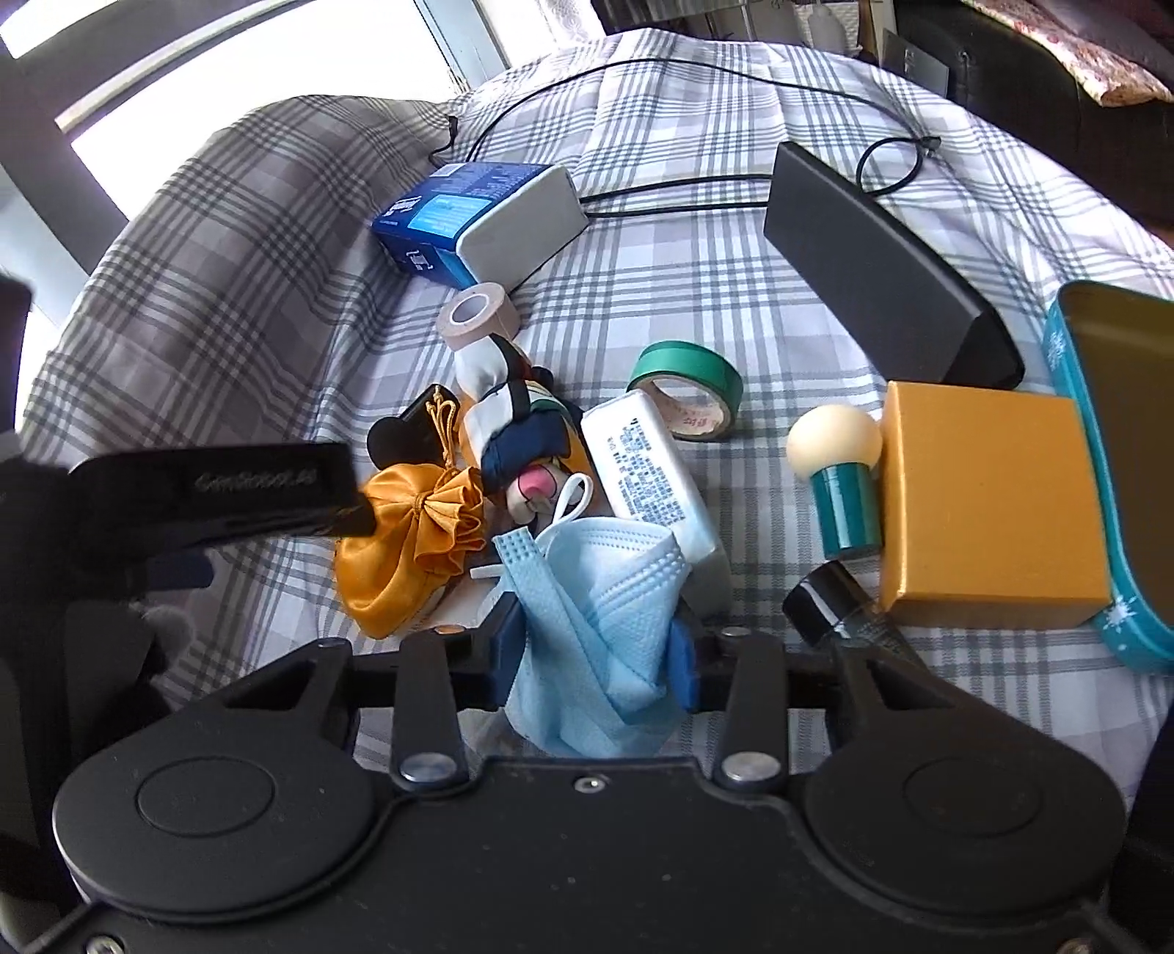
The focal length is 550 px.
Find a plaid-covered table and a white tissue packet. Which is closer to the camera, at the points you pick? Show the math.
Plaid-covered table: pixel (734, 243), depth ≈ 30.7 cm
White tissue packet: pixel (654, 478), depth ≈ 17.8 cm
Compare the depths: 17.8 < 30.7
Closer to the camera: white tissue packet
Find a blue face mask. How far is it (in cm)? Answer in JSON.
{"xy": [599, 588], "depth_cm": 12.9}
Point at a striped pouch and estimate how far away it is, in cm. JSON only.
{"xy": [514, 412], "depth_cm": 22.3}
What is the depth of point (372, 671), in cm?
8.5
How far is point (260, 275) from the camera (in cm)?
31.7
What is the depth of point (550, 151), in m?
0.472
